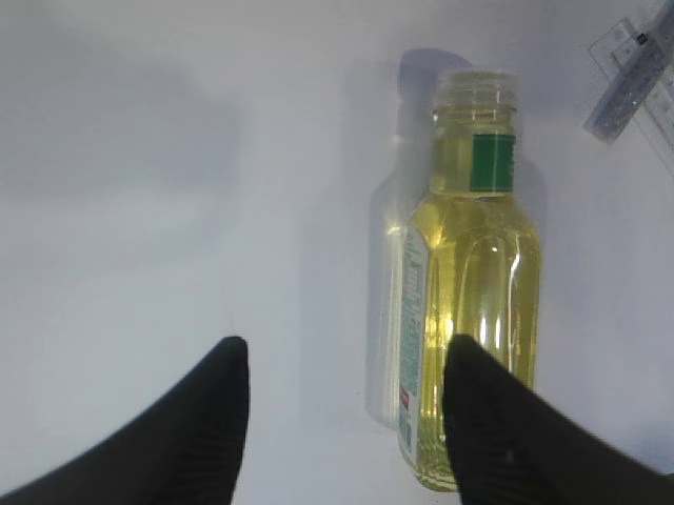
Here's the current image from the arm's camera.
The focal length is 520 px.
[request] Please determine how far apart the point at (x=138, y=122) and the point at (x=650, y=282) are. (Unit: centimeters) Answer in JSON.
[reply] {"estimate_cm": 31.6}
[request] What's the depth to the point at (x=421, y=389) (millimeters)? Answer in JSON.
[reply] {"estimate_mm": 257}
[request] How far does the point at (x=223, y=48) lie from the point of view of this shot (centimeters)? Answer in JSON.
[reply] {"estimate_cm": 27.6}
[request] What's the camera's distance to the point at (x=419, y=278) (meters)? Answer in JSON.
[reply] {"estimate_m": 0.261}
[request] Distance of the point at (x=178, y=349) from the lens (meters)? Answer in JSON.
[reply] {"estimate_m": 0.291}
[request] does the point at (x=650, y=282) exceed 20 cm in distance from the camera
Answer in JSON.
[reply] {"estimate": true}
